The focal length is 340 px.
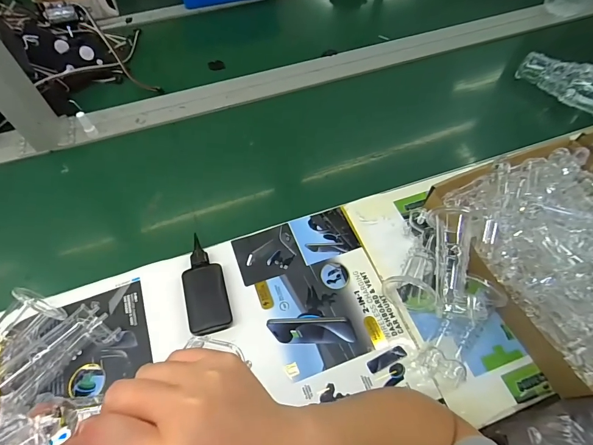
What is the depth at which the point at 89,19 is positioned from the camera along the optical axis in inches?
30.27

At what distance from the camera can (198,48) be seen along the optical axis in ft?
3.016

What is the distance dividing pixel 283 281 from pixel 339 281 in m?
0.081

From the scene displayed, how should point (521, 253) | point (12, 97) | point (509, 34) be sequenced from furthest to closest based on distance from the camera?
point (509, 34) → point (12, 97) → point (521, 253)

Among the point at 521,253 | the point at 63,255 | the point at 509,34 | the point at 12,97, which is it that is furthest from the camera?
the point at 509,34

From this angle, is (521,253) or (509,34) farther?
(509,34)

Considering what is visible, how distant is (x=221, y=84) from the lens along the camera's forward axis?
72.3cm

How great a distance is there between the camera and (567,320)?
16.07 inches

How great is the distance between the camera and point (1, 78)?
1.687 ft

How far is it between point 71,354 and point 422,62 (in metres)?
0.853

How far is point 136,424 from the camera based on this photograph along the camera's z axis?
163 mm

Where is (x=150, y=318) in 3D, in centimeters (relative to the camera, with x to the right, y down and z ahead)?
(-19.7, 13.0, 45.6)

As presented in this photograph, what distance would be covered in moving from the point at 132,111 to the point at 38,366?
0.491 meters

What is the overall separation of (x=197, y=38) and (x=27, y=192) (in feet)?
1.890

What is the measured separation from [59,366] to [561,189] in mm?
709

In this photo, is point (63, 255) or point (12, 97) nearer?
point (12, 97)

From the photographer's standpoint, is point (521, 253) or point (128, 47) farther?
point (128, 47)

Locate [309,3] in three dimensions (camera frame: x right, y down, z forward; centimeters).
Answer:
(3.8, -65.8, 103.5)

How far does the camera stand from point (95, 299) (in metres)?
0.472

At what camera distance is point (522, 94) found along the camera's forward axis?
29.94 inches

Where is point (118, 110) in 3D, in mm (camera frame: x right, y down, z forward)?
(-368, -232, 696)

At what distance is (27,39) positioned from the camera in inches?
26.67

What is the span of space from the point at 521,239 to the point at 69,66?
89.0cm
